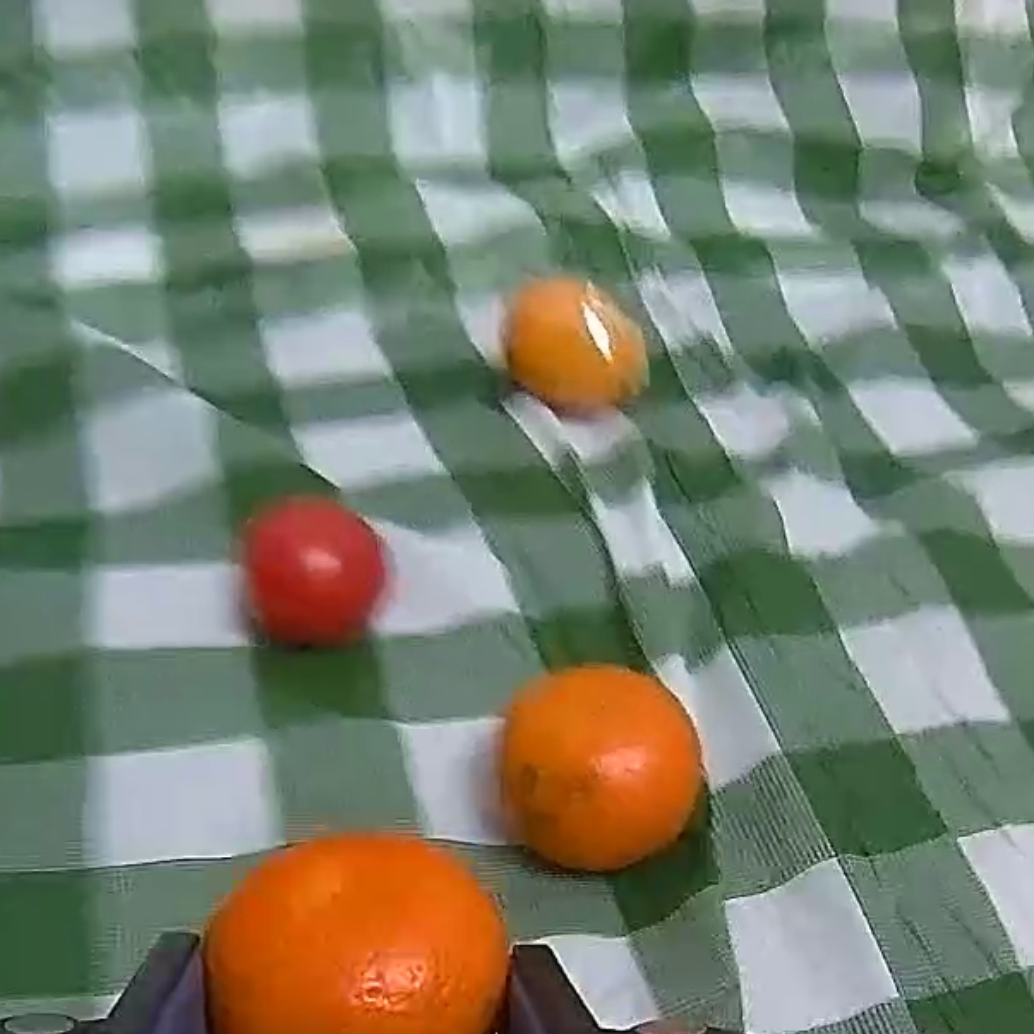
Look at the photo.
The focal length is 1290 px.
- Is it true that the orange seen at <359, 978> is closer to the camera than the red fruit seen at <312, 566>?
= yes
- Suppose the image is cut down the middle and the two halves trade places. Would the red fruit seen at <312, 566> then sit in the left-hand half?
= no
